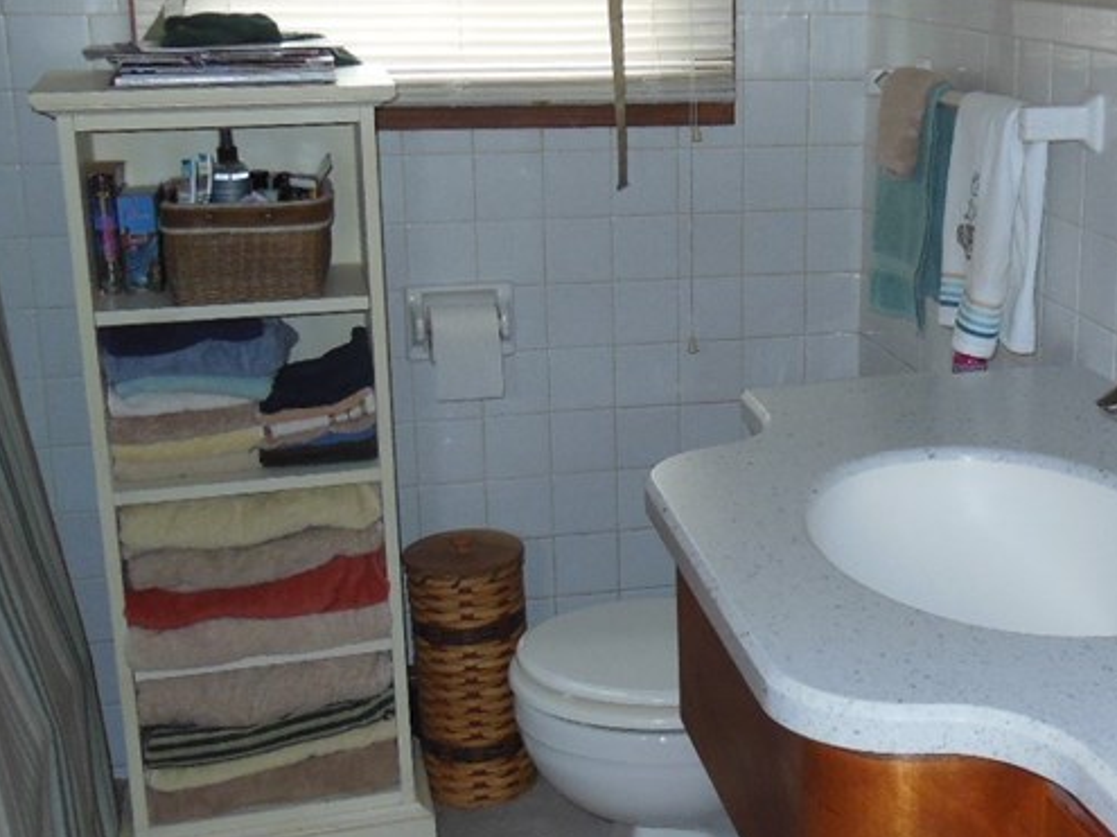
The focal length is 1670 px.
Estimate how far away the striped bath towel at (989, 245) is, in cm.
211.1
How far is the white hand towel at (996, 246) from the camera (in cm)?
211.1
